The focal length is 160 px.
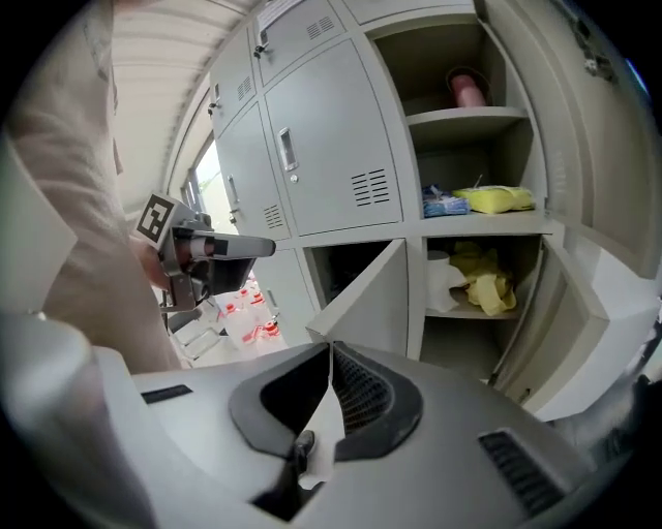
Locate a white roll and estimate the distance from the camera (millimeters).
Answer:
[444,278], 342 millimeters

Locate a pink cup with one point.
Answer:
(469, 89)

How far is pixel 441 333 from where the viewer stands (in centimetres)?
45.7

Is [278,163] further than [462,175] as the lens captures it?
No

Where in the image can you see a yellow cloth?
(488, 281)

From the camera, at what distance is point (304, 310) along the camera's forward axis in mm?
535

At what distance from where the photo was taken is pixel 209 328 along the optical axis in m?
1.735

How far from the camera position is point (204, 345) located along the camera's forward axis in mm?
1419

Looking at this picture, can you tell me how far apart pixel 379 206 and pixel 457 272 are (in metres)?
0.266

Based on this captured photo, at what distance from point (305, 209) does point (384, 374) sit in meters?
0.369

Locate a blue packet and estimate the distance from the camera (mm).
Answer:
[444, 206], 249 mm

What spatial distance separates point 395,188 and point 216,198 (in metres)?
2.809

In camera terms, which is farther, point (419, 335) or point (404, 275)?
point (419, 335)

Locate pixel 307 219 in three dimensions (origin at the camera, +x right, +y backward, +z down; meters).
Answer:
(-0.061, -0.377, -0.114)

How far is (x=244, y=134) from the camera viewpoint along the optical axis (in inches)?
14.09

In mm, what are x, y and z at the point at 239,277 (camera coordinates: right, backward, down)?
(-142, -219, 19)

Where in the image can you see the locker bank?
[309, 62]

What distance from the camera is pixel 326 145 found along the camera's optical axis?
27.8 centimetres

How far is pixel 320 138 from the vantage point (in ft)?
0.909

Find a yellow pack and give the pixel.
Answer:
(500, 196)

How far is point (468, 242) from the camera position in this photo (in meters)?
0.425

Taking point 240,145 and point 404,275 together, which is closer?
point 404,275

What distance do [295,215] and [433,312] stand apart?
441 millimetres
